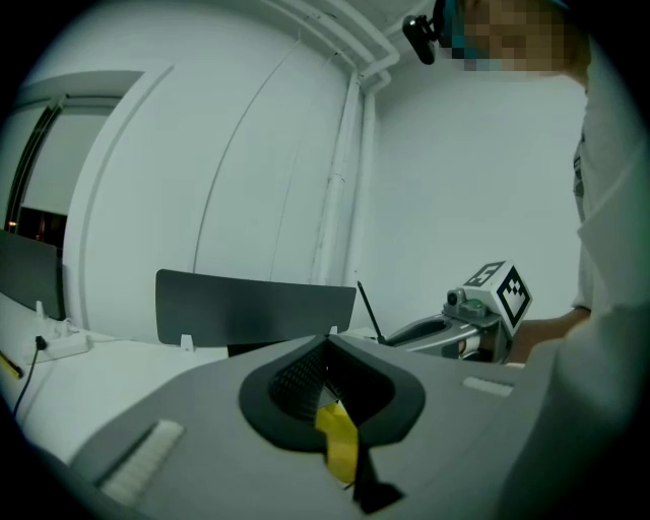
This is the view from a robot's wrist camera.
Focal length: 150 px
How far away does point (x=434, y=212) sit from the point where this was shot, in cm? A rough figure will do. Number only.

71

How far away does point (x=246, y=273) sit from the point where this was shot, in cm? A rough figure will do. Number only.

57

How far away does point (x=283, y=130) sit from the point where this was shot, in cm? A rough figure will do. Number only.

60

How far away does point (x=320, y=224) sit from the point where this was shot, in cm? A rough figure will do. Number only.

78

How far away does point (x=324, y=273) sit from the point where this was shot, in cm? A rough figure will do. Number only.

69

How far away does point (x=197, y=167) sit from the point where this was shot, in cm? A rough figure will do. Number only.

41

